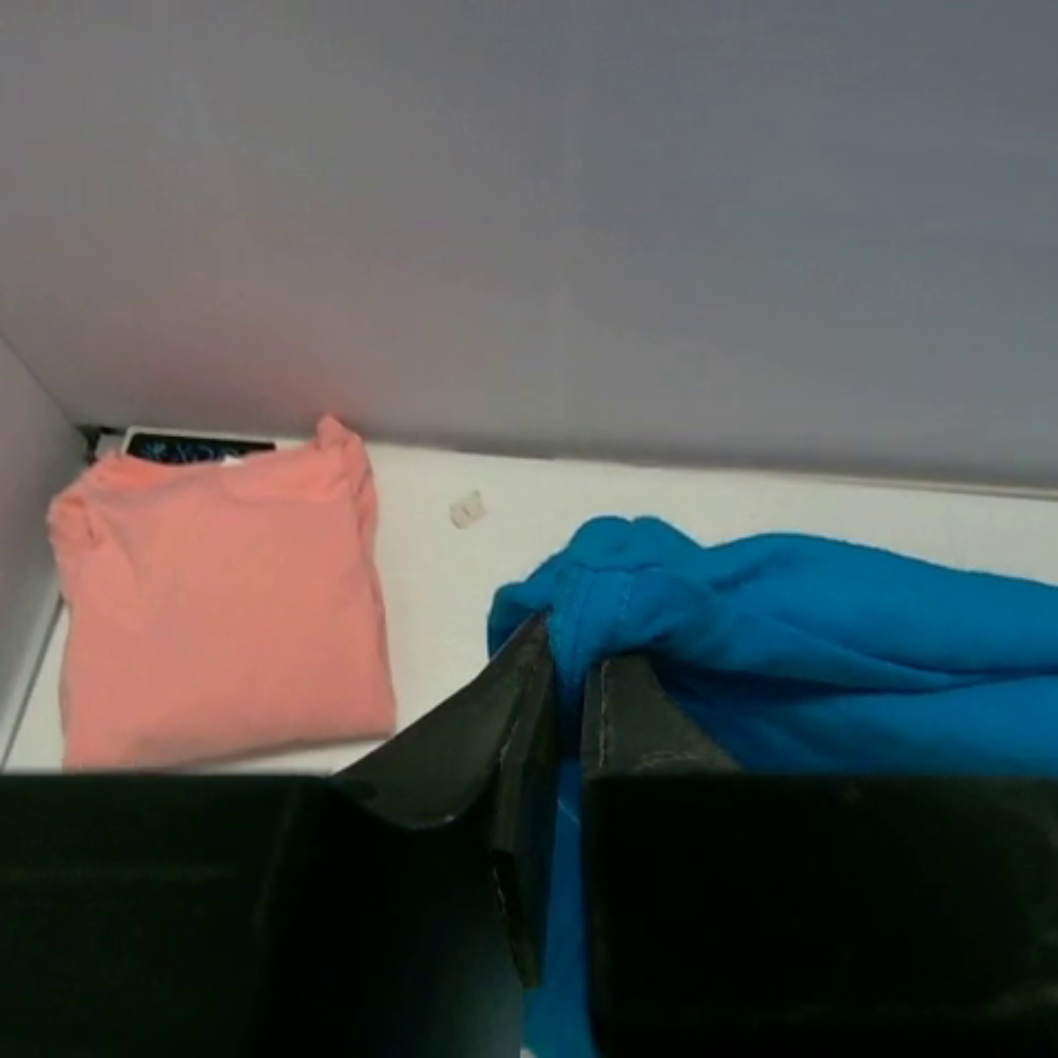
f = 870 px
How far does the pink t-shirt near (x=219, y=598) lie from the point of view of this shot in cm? 55.8 cm
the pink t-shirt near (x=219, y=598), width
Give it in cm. 19.9 cm
